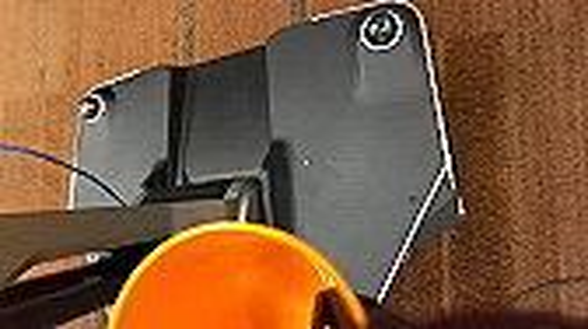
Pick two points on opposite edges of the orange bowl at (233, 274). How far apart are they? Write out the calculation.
True size ≈ 8.5 cm
Edge pixels: (131, 274), (341, 274)
Apparent size = 341 − 131 = 210 px
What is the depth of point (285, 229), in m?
0.430
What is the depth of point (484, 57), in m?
0.635
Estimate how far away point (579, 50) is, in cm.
58.5
